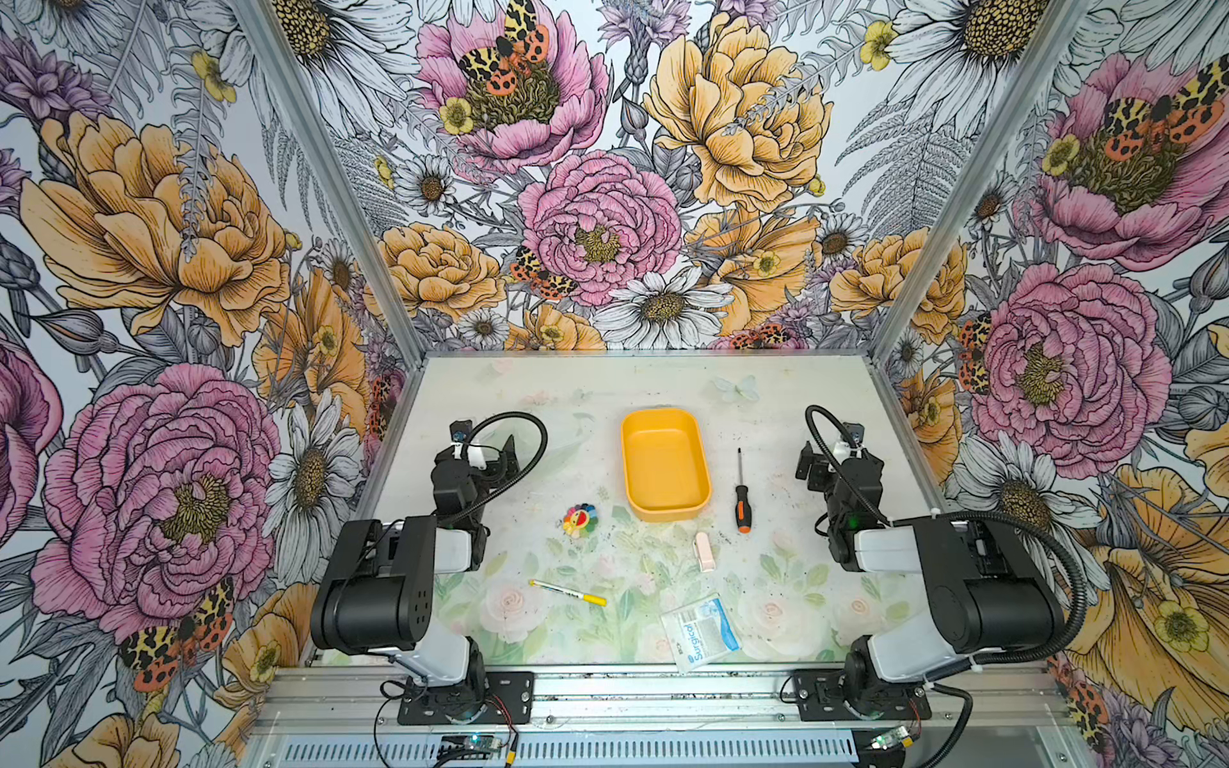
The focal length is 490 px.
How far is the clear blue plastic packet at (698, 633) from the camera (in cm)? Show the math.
Physical span ~ 11.0 cm
Edges: (668, 644), (729, 622)
Span in pixels = sqrt((729 - 668)**2 + (644 - 622)**2) = 65 px
Depth = focal length * physical span / span in pixels = 490 * 11.0 / 65 = 82.9 cm
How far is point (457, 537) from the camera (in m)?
0.670
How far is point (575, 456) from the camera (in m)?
1.034
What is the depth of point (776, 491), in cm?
99.1
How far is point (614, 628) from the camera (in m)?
0.824
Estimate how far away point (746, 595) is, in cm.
86.0
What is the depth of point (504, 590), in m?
0.865
